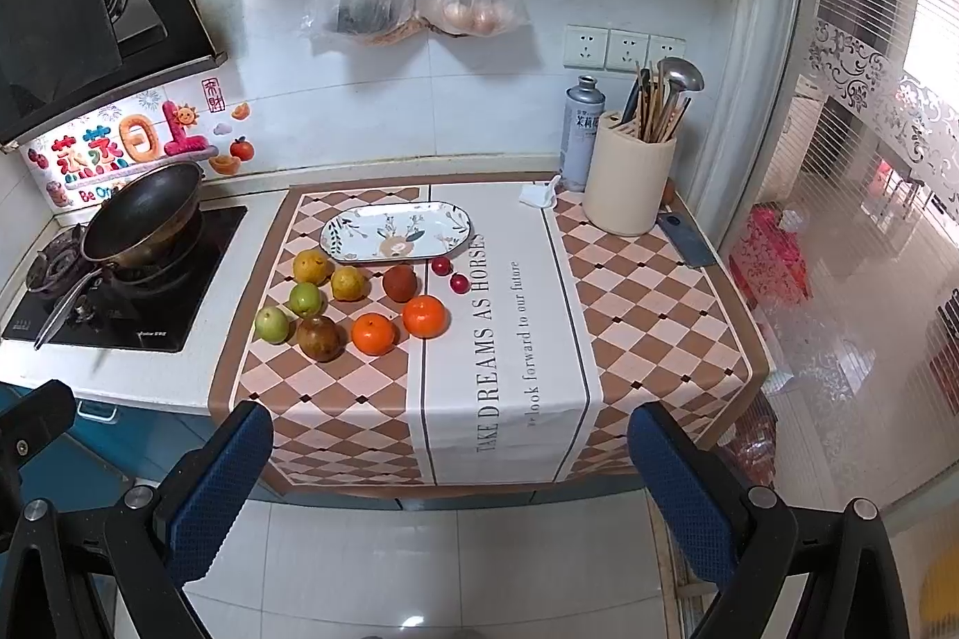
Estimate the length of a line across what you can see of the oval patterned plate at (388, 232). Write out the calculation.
Actual size ≈ 28.1 cm
Edges: (321, 236), (470, 228)
Size in pixels = √((470 − 321)² + (236 − 228)²) = 149 px
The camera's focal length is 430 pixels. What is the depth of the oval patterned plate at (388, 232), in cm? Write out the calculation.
Depth = focal length × actual size ÷ size in pixels = 430 × 28.1 ÷ 149 = 81.1 cm
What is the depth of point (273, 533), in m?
1.08
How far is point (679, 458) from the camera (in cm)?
8.1
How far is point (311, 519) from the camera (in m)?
1.11
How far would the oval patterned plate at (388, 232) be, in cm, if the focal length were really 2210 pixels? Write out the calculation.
Depth = focal length × actual size ÷ size in pixels = 2210 × 28.1 ÷ 149 = 416.8 cm
